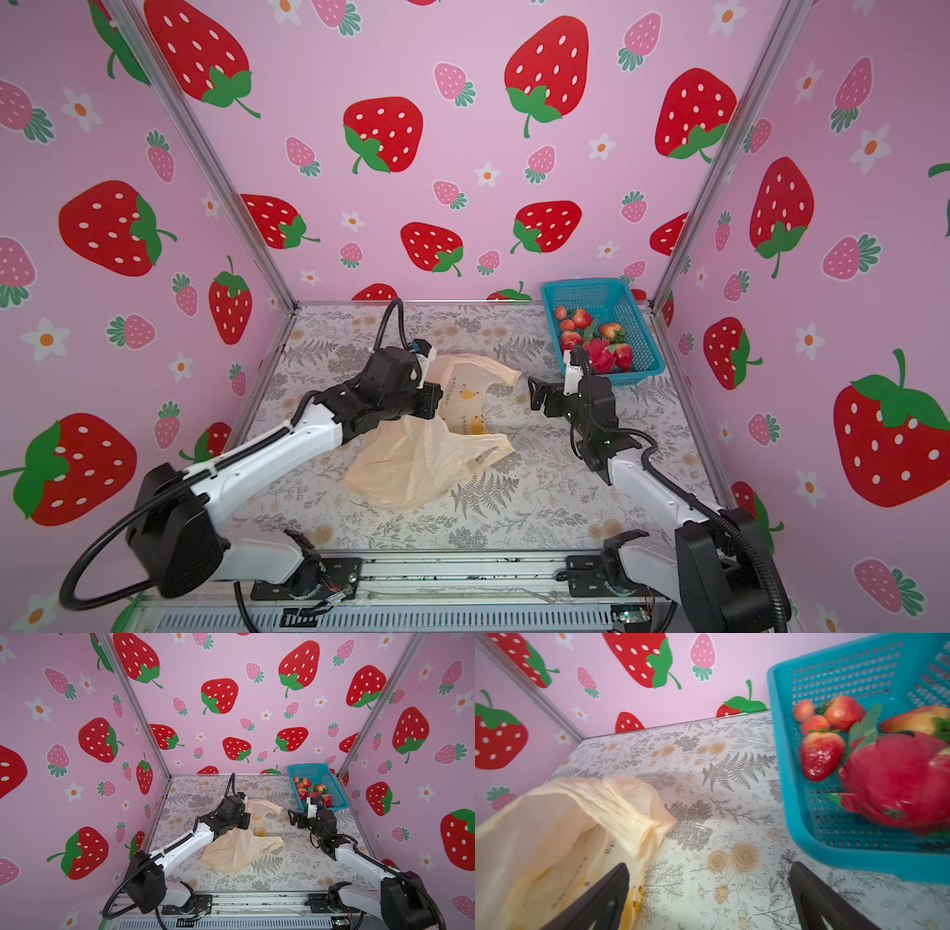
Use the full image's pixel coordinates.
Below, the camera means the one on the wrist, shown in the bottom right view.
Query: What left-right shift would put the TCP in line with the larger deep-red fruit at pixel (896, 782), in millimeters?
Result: Something like 176mm right.
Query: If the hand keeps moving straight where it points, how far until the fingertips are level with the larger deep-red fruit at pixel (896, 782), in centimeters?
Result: The larger deep-red fruit at pixel (896, 782): 7.2cm.
